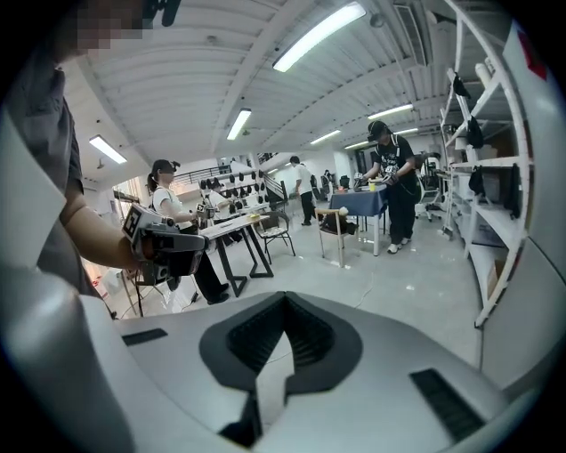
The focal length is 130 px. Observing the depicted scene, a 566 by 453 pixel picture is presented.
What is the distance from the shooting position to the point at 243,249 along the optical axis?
278.9 centimetres

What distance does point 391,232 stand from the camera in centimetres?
149.0

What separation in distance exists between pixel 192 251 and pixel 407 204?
1.98 meters

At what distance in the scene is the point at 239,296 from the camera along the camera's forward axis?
4.582ft

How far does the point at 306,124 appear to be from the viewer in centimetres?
368.8

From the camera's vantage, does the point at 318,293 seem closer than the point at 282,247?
Yes

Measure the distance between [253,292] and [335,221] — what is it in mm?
1239

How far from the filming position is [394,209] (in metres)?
1.38

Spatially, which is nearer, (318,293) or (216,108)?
(318,293)

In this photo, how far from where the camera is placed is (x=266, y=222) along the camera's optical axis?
213.3 cm

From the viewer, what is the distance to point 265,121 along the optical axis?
3.11 metres

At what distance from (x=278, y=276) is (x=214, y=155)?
15.242ft

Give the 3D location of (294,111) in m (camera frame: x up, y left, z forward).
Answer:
(2.988, -0.279, 2.880)

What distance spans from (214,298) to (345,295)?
139.6cm

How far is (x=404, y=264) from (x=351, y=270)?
0.61m

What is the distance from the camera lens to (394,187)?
128.7cm

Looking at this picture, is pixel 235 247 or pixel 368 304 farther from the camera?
pixel 235 247

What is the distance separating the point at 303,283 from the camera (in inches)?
55.29

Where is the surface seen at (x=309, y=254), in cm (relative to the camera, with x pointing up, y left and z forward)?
(-42.6, -39.1, 196.7)

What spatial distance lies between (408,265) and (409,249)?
38.3 cm

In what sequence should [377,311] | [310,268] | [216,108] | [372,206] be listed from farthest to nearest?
1. [216,108]
2. [310,268]
3. [372,206]
4. [377,311]

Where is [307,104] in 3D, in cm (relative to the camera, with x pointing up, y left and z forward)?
(299.2, -58.8, 261.2)

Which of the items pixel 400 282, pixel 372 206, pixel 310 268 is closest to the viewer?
pixel 400 282
